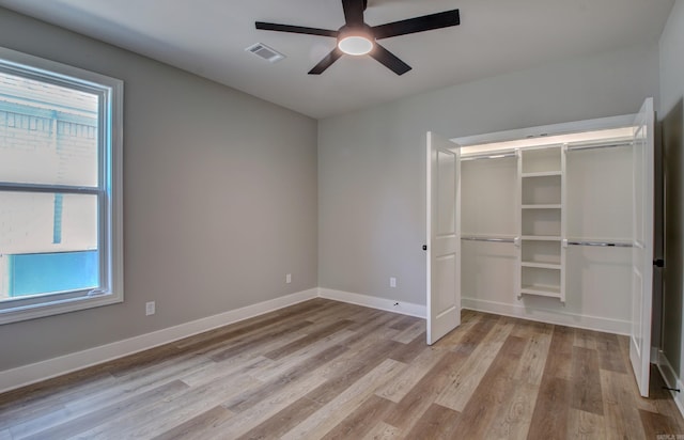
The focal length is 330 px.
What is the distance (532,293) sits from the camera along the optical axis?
3.90 m

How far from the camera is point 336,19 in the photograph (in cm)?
261

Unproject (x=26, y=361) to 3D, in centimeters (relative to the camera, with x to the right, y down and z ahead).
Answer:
(-243, 109, 253)

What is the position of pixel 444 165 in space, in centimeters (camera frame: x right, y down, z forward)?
(110, -59, 355)

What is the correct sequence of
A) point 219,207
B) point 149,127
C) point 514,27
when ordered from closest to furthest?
point 514,27, point 149,127, point 219,207

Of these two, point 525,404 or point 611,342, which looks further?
point 611,342

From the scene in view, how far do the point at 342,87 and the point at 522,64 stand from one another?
1932mm

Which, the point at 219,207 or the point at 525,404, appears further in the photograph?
the point at 219,207

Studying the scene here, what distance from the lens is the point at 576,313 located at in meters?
3.80

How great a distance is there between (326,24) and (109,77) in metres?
1.99

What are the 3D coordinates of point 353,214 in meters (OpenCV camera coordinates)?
(0.17, -0.09, 4.91)

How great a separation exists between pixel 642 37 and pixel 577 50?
0.46 m

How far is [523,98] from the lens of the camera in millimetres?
3564

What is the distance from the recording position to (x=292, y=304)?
4.76 m

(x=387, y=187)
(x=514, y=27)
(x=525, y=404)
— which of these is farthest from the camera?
(x=387, y=187)

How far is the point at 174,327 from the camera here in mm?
3432

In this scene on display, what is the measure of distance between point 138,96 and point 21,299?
1960 millimetres

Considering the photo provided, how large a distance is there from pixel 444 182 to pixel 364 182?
145 cm

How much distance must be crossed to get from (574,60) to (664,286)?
224 centimetres

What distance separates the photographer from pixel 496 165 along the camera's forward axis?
4.37 m

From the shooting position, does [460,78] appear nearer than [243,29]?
No

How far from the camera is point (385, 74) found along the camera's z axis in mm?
3621

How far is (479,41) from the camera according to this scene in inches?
115
